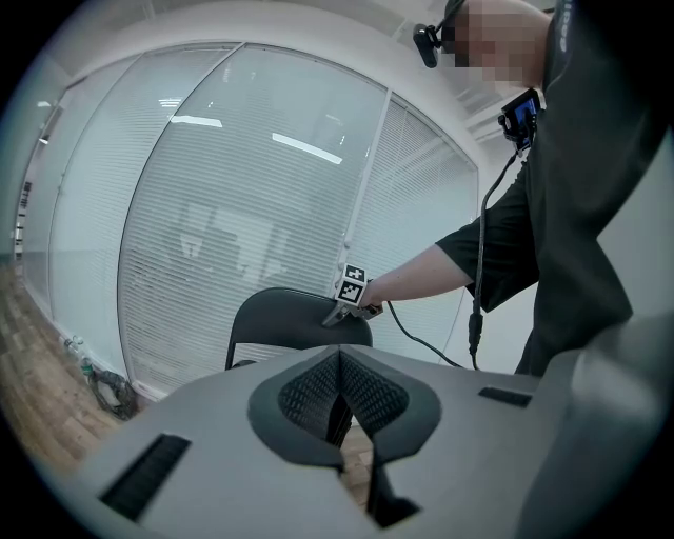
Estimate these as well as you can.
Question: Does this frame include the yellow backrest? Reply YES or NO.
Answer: NO

